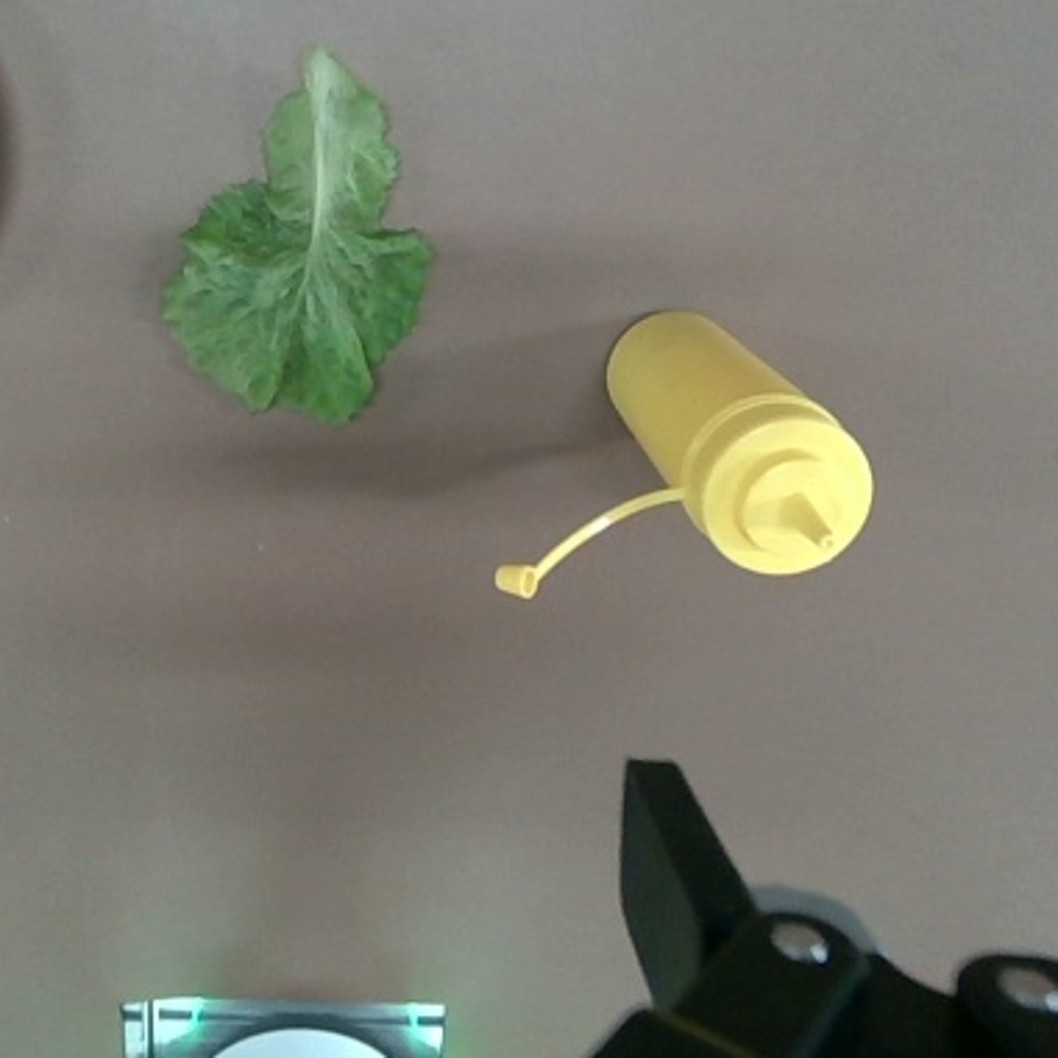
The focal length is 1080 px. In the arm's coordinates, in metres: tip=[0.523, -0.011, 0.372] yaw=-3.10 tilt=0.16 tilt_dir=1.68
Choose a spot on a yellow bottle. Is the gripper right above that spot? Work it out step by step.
Yellow bottle: pixel (767, 474)
Going straight down, the gripper lands at: (348, 312)
Error right in the image: about 0.146 m
Error up in the image: about -0.027 m
Image right, in the arm's axes = (cos(yaw), sin(yaw)) = (cos(-3.10), sin(-3.10)) = (-0.999, -0.042)
Image up, in the arm's axes = (-sin(yaw), cos(yaw)) = (0.042, -0.999)
Move = error right * image right + error up * image up = 0.146 * (-0.999, -0.042) + (-0.027) * (0.042, -0.999) = (-0.147, 0.021) m
New position = tip + move = (0.523, -0.011) + (-0.147, 0.021) = (0.376, 0.010) m
Distance to move = sqrt((-0.147)^2 + 0.021^2) = 0.148 m
Lined up (within 0.02 m)? 0.148 >= 0.02, so no
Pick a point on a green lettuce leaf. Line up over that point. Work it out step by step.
Green lettuce leaf: pixel (290, 299)
Going straight down, the gripper lands at: (348, 312)
Error right in the image: about -0.027 m
Error up in the image: about 0.008 m
Image right, in the arm's axes = (cos(yaw), sin(yaw)) = (cos(-3.10), sin(-3.10)) = (-0.999, -0.042)
Image up, in the arm's axes = (-sin(yaw), cos(yaw)) = (0.042, -0.999)
Move = error right * image right + error up * image up = -0.027 * (-0.999, -0.042) + 0.008 * (0.042, -0.999) = (0.027, -0.007) m
New position = tip + move = (0.523, -0.011) + (0.027, -0.007) = (0.550, -0.018) m
Distance to move = sqrt(0.027^2 + (-0.007)^2) = 0.028 m
Lined up already (within 0.02 m)? 0.028 >= 0.02, so no
